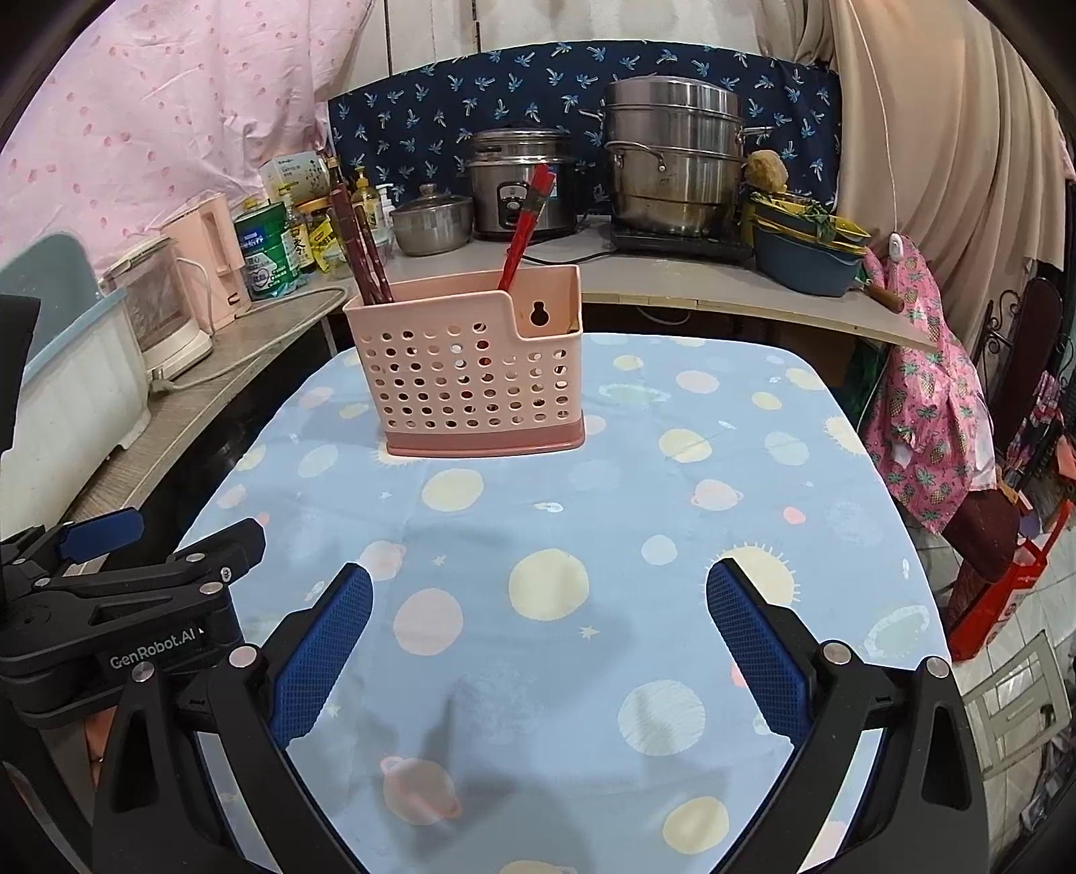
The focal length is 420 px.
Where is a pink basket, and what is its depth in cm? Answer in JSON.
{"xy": [469, 368], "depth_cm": 31.3}
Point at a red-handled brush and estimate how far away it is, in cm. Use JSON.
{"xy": [543, 177], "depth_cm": 26.0}
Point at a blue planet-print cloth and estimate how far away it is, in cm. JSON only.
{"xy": [539, 702], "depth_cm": 20.5}
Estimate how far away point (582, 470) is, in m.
0.341
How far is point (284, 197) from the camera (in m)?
0.711
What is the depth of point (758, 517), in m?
0.286
